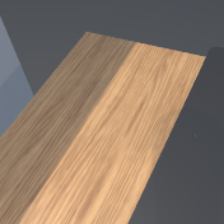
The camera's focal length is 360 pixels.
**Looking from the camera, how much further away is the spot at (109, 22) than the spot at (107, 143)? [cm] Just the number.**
128

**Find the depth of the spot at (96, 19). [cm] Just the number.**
180

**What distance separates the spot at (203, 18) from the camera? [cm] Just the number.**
172

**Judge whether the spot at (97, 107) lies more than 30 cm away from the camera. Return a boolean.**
true

